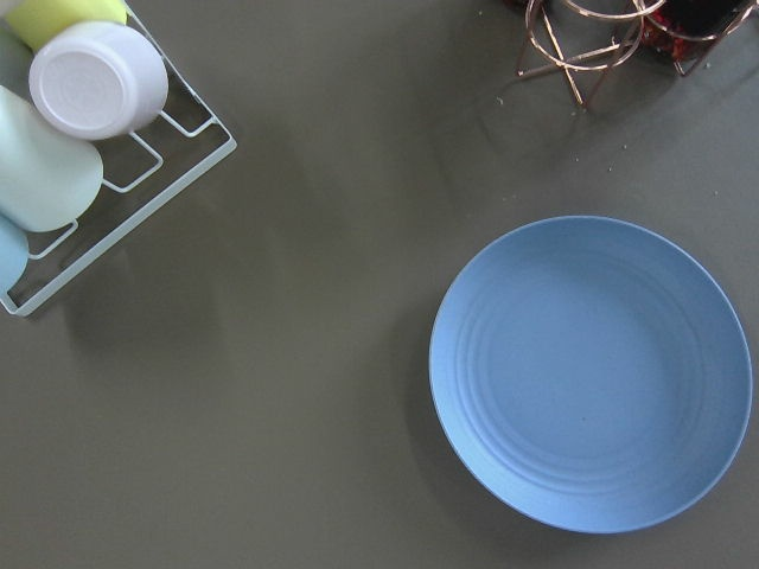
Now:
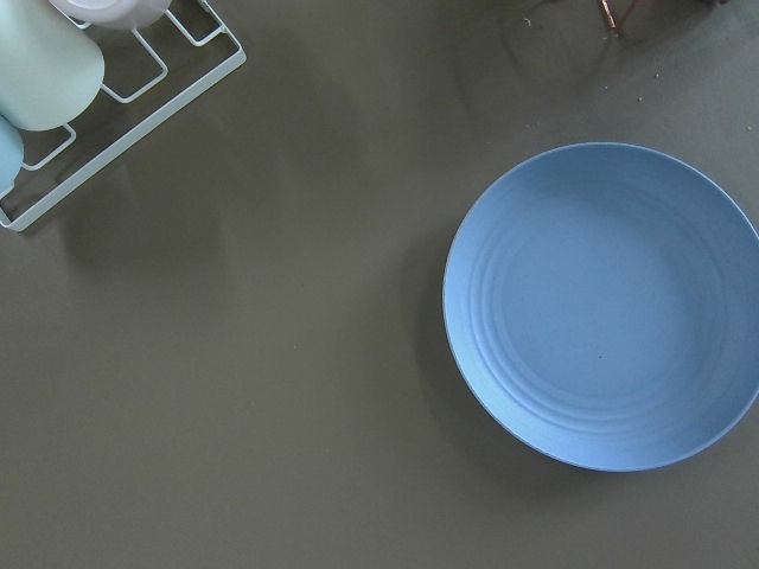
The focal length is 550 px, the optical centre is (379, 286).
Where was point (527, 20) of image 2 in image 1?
[499, 99]
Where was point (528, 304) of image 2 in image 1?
[512, 370]
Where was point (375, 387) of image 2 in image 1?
[369, 456]
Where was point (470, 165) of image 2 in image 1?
[451, 238]
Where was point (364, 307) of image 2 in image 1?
[356, 378]
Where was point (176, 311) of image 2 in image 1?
[176, 389]
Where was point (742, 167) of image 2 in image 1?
[710, 230]
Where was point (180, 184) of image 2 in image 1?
[178, 266]
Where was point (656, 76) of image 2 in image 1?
[623, 146]
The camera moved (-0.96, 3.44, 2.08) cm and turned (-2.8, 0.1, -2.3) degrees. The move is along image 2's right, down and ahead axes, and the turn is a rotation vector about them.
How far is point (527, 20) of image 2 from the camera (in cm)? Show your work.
Same point in image 1: (499, 99)
Lens distortion: small
Without the rotation = (499, 99) rotated by (2.8, -0.1, 2.3) degrees = (508, 74)
Parallax in y = 74 - 20 = 54 px
Pixels from centre = 74 - 286 = -212 px
Depth = (focal length · move down - pixels from centre · move ahead) / parallax = (550 · 3.44 - (-212) · 2.08) / 54 = (1892 - (-440.96)) / 54 = 2332.96 / 54 = 43.2 cm
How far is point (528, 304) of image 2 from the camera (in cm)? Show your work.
Same point in image 1: (512, 370)
Lens distortion: small
Without the rotation = (512, 370) rotated by (2.8, -0.1, 2.3) degrees = (507, 348)
Parallax in y = 348 - 304 = 44 px
Pixels from centre = 348 - 286 = 62 px
Depth = (focal length · move down - pixels from centre · move ahead) / parallax = (550 · 3.44 - 62 · 2.08) / 44 = (1892 - 128.96) / 44 = 1763.04 / 44 = 40.1 cm
